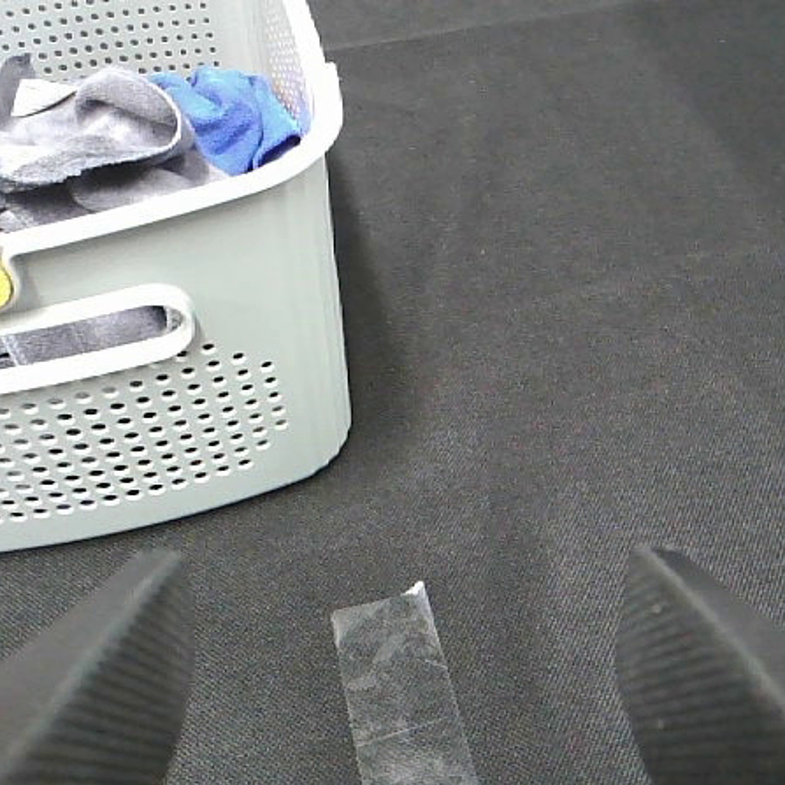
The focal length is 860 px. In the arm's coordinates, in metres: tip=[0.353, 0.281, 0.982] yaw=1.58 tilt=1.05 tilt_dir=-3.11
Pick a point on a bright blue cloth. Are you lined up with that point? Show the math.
Bright blue cloth: pixel (244, 109)
Going straight down, the gripper lands: below the image
Error right in the image ≈ -0.095 m
Error up in the image ≈ 0.394 m
Image right, in the arm's axes = (cos(yaw), sin(yaw)) = (cos(1.58), sin(1.58)) = (-0.009, 1.000)
Image up, in the arm's axes = (-sin(yaw), cos(yaw)) = (-1.000, -0.009)
Move = error right × image right + error up × image up = -0.095 × (-0.009, 1.000) + 0.394 × (-1.000, -0.009) = (-0.393, -0.099) m
Goal = tip + move = (0.353, 0.281) + (-0.393, -0.099) = (-0.040, 0.182) m
Length of the move = √((-0.393)² + (-0.099)²) = 0.405 m
Lined up (within 0.02 m)? 0.405 ≥ 0.02, so no
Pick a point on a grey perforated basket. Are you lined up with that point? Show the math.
Grey perforated basket: pixel (255, 334)
Going straight down, the gripper lands: below the image
Error right in the image ≈ -0.061 m
Error up in the image ≈ 0.182 m
Image right, in the arm's axes = (cos(yaw), sin(yaw)) = (cos(1.58), sin(1.58)) = (-0.009, 1.000)
Image up, in the arm's axes = (-sin(yaw), cos(yaw)) = (-1.000, -0.009)
Move = error right × image right + error up × image up = -0.061 × (-0.009, 1.000) + 0.182 × (-1.000, -0.009) = (-0.181, -0.063) m
Goal = tip + move = (0.353, 0.281) + (-0.181, -0.063) = (0.172, 0.218) m
Length of the move = √((-0.181)² + (-0.063)²) = 0.192 m
Lined up (within 0.02 m)? 0.192 ≥ 0.02, so no
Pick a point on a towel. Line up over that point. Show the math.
Towel: pixel (64, 130)
Going straight down, the gripper lands: below the image
Error right in the image ≈ -0.185 m
Error up in the image ≈ 0.353 m
Image right, in the arm's axes = (cos(yaw), sin(yaw)) = (cos(1.58), sin(1.58)) = (-0.009, 1.000)
Image up, in the arm's axes = (-sin(yaw), cos(yaw)) = (-1.000, -0.009)
Move = error right × image right + error up × image up = -0.185 × (-0.009, 1.000) + 0.353 × (-1.000, -0.009) = (-0.351, -0.188) m
Goal = tip + move = (0.353, 0.281) + (-0.351, -0.188) = (0.002, 0.093) m
Length of the move = √((-0.351)² + (-0.188)²) = 0.398 m
Already lined up (within 0.02 m)? 0.398 ≥ 0.02, so no
